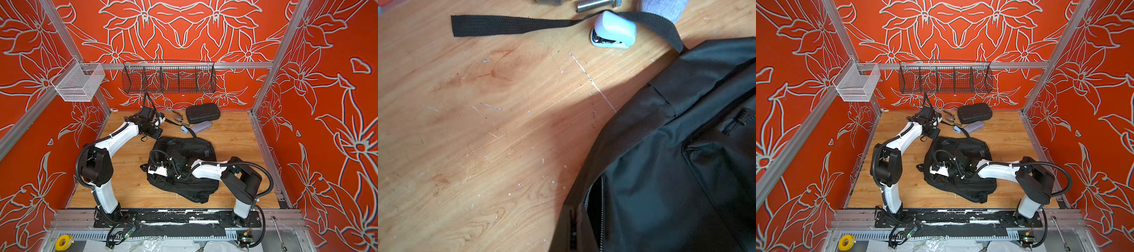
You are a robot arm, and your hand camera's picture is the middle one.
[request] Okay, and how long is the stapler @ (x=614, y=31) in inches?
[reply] 2.3in
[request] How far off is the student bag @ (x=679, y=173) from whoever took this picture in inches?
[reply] 8.5in
